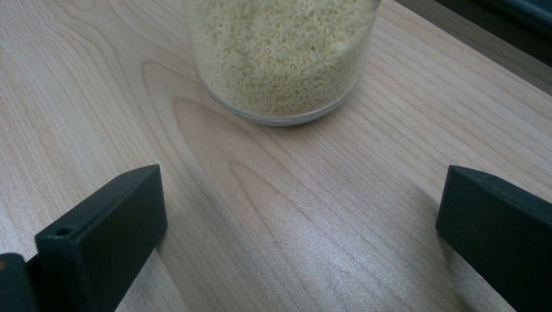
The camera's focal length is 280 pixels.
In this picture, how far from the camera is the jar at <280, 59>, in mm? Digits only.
92

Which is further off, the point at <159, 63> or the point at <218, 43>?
point at <159, 63>

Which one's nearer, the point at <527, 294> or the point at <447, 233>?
point at <527, 294>

